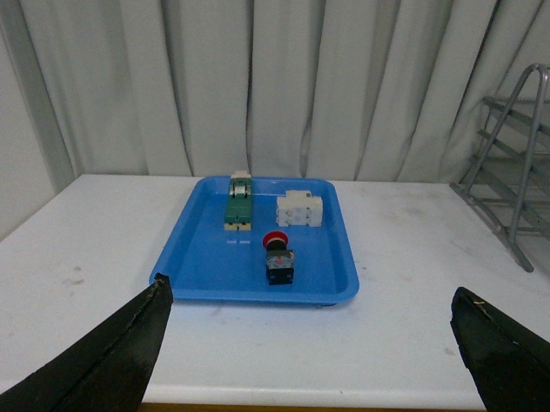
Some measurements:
<question>Estimate the true distance between the spot at pixel (385, 101) and the spot at pixel (139, 374). In inches, please.</question>
<answer>25.5 inches</answer>
<question>Using depth, how far is the spot at pixel (147, 105) from the spot at pixel (114, 31)? In inches, please.</question>
<answer>5.1 inches</answer>
<question>Taking depth into account, what's the distance between the spot at pixel (515, 309) and the spot at pixel (79, 384)? In inches, please.</question>
<answer>20.5 inches</answer>
<question>Is the spot at pixel (147, 105) in front of the spot at pixel (139, 374), as seen from the camera?</question>
<answer>No</answer>
<question>Okay, the spot at pixel (12, 321) versus the spot at pixel (79, 384): which one's closer to the camera?</question>
<answer>The spot at pixel (79, 384)</answer>
<question>How far off is the spot at pixel (114, 31) from whoever took this picture? In inches, please.</question>
<answer>23.1 inches</answer>
<question>Is the spot at pixel (515, 309) more distant from the camera than 40 inches?</question>
<answer>No</answer>
